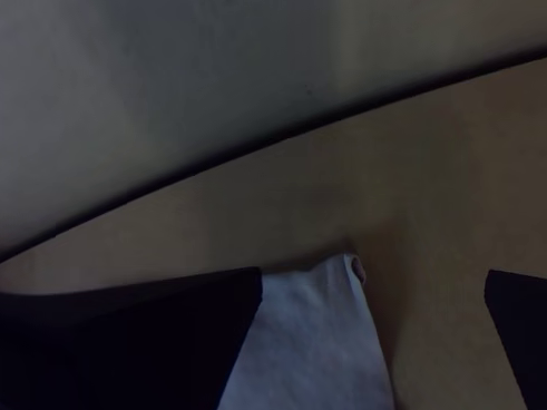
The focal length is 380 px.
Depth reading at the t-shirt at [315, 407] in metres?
0.169 metres.
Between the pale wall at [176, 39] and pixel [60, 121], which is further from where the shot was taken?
Pixel [60, 121].
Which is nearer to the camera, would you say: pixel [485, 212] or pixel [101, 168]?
Pixel [485, 212].
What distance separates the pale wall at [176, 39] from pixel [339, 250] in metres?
0.124 metres.
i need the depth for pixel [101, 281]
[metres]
0.253 metres.
